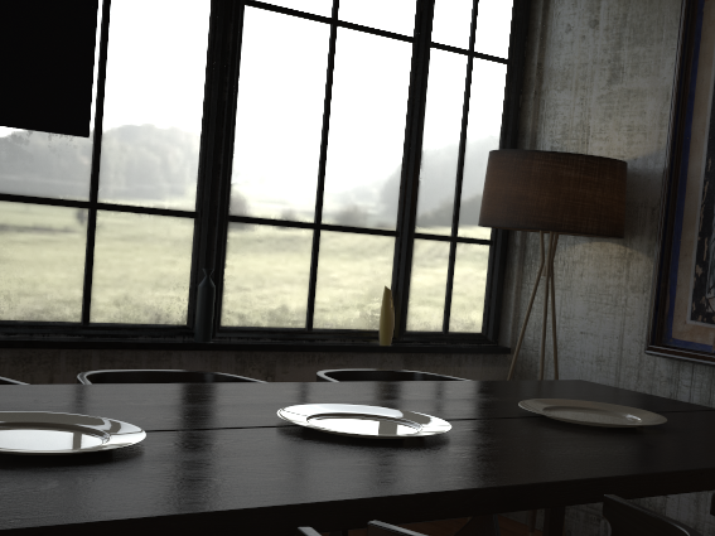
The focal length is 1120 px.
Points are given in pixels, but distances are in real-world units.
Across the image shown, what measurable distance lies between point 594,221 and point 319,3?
1757 mm

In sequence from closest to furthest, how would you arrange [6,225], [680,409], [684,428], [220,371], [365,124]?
[684,428], [680,409], [6,225], [220,371], [365,124]

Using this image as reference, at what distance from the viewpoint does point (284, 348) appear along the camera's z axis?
555cm

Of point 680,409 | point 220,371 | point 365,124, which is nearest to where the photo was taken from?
point 680,409

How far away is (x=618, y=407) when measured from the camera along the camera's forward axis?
4096 mm

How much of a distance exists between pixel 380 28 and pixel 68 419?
346cm

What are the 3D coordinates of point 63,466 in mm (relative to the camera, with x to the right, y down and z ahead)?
(-658, 445, 2536)

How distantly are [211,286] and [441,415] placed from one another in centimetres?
193

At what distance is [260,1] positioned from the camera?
5.51m

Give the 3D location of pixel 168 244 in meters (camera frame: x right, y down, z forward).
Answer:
(-0.89, -0.11, 5.33)

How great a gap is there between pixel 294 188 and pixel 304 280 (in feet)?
1.55

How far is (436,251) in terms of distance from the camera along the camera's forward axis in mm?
6245

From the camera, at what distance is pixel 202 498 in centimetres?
233

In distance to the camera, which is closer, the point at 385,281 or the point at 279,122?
the point at 279,122

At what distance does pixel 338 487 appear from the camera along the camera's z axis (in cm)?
253

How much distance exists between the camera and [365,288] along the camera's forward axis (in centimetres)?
599

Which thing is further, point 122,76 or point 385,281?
point 385,281

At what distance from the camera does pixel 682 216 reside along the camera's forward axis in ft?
17.9

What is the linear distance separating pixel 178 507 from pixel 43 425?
2.80 feet

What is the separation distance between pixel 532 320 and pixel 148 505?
4.38 metres

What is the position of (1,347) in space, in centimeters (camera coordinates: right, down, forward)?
(-149, 34, 477)

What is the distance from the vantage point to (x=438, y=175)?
20.4 feet

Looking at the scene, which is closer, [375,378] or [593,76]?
[375,378]
